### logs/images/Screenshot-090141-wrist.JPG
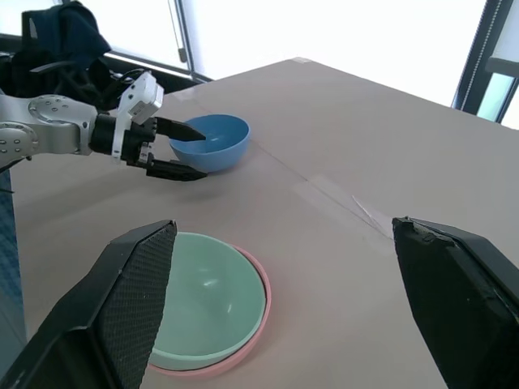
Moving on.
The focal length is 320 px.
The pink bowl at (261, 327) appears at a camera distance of 27.3cm.
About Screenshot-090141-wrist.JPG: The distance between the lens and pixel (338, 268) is 35.9cm.
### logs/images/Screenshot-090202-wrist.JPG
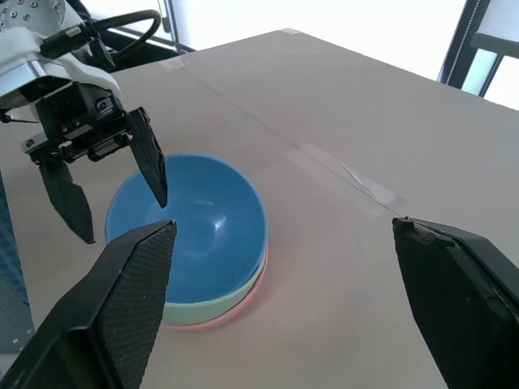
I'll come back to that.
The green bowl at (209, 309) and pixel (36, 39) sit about 20.0cm from each other.
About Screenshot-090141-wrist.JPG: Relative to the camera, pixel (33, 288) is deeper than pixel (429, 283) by 28.0cm.
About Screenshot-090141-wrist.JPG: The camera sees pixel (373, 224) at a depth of 40.8cm.
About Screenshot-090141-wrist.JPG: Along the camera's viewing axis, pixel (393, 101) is 67.3cm out.
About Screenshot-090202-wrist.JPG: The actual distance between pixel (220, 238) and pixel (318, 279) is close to 10.9cm.
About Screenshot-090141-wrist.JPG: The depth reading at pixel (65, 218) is 44.1cm.
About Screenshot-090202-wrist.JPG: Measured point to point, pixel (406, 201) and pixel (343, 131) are 16.9cm apart.
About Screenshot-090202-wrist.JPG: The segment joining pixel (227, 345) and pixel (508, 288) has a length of 25.7cm.
